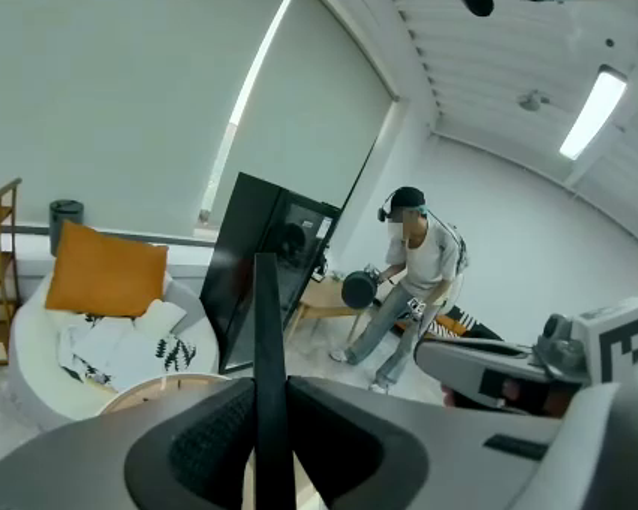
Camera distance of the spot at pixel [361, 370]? Depth: 178.8 centimetres.
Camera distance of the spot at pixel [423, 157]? Depth: 320.3 centimetres.
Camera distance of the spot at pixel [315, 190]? Depth: 213.6 centimetres.
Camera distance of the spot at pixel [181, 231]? Depth: 131.9 centimetres.
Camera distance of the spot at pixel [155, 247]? Depth: 93.9 centimetres.
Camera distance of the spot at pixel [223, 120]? Depth: 118.5 centimetres.
